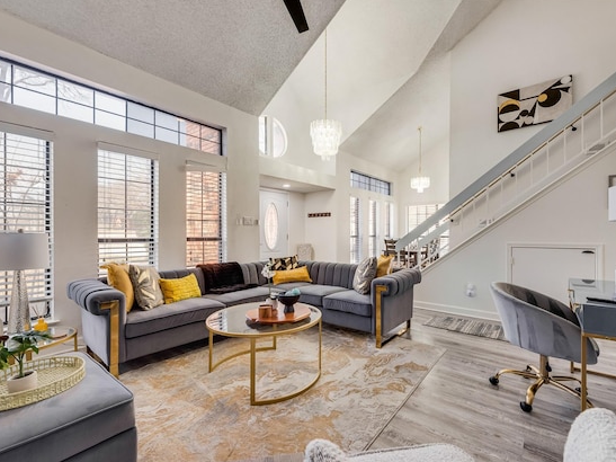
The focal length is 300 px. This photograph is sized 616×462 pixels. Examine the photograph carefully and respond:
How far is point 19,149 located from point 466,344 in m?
4.85

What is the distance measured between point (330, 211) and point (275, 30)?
3.95 m

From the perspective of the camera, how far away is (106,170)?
3.63 m

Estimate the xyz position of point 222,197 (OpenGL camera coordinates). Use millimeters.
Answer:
(-1333, 521, -4895)

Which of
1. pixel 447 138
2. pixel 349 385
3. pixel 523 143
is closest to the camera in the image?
pixel 349 385

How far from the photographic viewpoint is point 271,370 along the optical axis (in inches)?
106

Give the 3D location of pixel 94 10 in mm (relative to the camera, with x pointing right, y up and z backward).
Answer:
(-2110, 2185, -3179)

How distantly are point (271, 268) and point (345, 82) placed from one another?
14.0ft

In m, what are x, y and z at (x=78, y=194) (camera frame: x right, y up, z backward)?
(-2.43, 0.39, -3.39)

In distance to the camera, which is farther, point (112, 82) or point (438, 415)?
point (112, 82)

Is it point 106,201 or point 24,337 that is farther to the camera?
point 106,201

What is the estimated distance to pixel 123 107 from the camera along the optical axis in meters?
3.87

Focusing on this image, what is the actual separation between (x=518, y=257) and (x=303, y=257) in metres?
4.52

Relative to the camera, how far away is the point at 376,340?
3130 millimetres

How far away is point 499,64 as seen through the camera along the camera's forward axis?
4840 millimetres

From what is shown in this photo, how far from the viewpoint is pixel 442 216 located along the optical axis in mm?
4903

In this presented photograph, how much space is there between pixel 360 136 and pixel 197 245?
438 centimetres

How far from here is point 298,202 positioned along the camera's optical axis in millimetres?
7551

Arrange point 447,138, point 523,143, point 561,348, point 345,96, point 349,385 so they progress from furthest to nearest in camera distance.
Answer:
point 447,138 > point 345,96 > point 523,143 > point 349,385 > point 561,348

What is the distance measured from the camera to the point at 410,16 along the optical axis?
5.03 meters

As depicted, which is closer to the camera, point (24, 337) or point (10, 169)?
point (24, 337)

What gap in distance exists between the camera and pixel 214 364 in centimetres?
282

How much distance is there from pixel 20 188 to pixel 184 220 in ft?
5.43
